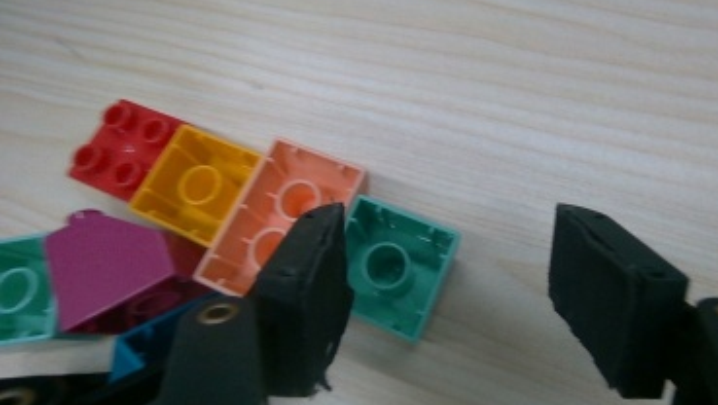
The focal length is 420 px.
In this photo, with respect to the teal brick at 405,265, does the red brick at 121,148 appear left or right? left
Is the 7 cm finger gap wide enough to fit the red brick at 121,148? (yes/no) yes
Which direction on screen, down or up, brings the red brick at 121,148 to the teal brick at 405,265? down
